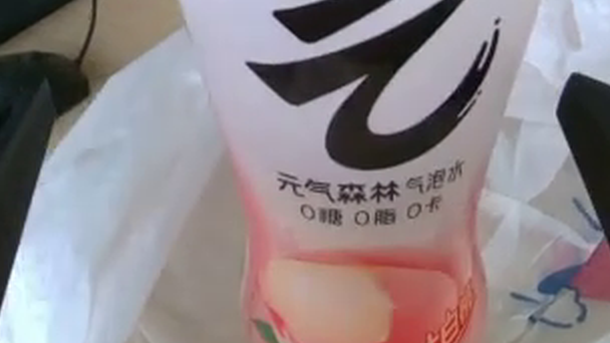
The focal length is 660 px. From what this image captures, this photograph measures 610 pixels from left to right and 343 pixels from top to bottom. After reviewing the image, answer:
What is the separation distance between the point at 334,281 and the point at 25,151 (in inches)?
2.68

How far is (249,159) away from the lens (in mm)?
117

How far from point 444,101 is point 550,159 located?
175mm

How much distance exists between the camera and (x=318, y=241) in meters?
0.130

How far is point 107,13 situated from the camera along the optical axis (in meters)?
0.412

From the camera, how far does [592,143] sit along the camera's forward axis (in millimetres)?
112

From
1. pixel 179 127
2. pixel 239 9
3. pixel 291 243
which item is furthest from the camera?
pixel 179 127

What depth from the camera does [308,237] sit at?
130mm

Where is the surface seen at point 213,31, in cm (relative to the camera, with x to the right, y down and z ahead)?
(-1.4, -2.1, 9.6)

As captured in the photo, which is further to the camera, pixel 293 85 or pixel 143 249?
pixel 143 249

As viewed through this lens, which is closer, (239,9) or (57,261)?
(239,9)

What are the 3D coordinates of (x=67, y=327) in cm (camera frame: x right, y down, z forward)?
(-5.7, 3.7, 15.4)

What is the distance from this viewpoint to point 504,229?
0.795ft

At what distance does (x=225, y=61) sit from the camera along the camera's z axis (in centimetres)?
9.9

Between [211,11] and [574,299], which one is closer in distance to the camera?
[211,11]

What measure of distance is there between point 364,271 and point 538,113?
0.527ft

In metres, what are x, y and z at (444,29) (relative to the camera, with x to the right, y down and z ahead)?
(0.019, -0.020, 0.092)

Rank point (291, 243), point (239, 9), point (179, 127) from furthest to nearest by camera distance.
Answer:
point (179, 127) > point (291, 243) > point (239, 9)

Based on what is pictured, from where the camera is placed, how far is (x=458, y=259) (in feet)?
0.487

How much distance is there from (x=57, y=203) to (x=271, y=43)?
0.112 meters

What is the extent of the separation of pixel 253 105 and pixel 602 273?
6.72 inches

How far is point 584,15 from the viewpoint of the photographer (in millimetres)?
262

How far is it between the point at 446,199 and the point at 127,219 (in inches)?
3.28
